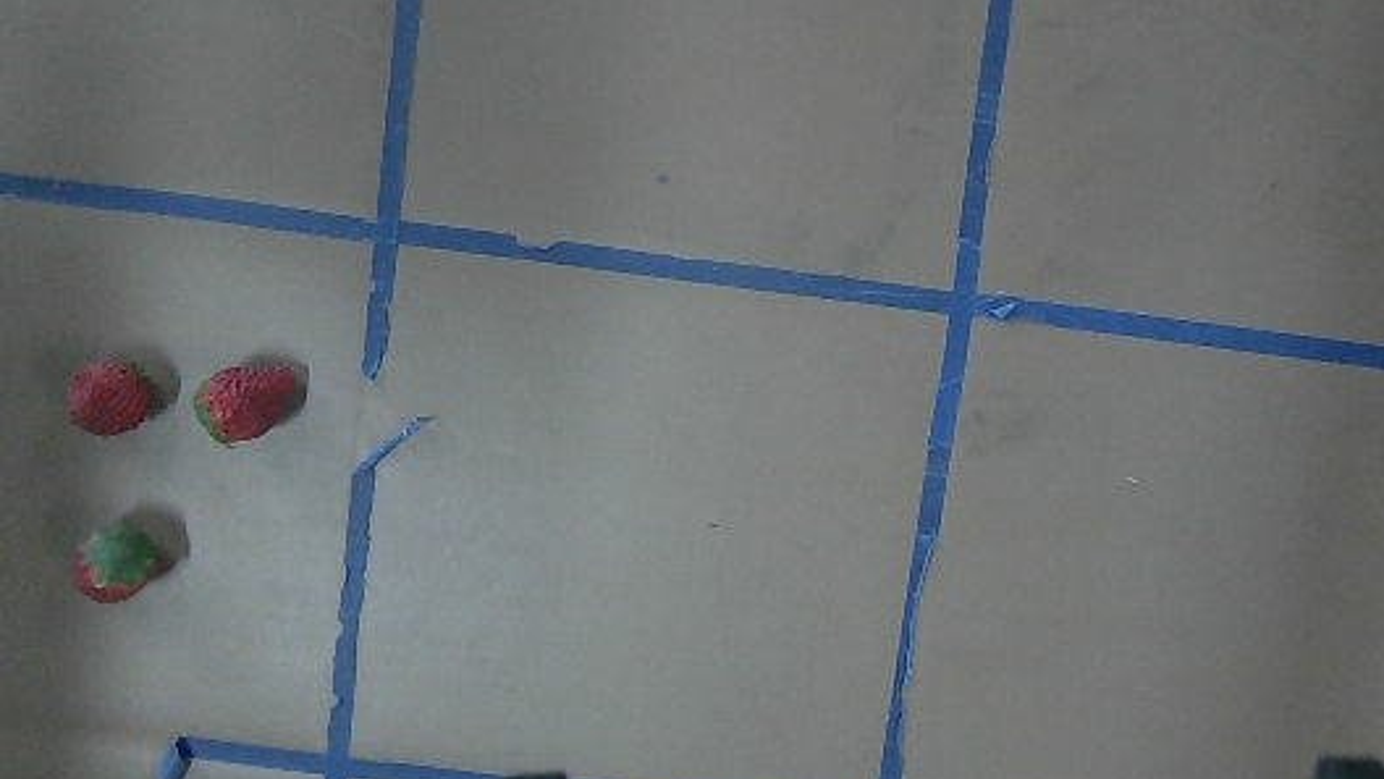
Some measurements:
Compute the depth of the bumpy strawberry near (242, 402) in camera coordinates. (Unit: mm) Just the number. 491
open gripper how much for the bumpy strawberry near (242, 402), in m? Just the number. 0.029
